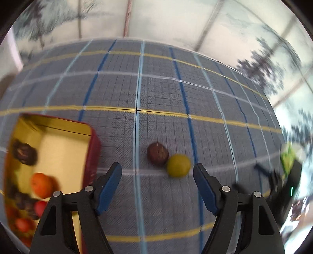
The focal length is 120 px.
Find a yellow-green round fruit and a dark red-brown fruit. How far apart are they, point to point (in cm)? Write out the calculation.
Yellow-green round fruit: at (178, 165), depth ≈ 15.8 cm
Dark red-brown fruit: at (157, 153), depth ≈ 16.5 cm
Difference in the image plane ≈ 3.3 cm
Depth difference = 16.5 − 15.8 = 0.7 cm
Distance = √(difference in the image plane² + depth difference²) = √(3.3² + 0.7²) = 3.4 cm
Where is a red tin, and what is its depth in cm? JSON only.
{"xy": [93, 148], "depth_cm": 13.7}
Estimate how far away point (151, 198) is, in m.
0.16
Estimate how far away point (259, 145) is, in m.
0.27
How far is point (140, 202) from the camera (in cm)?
15.3
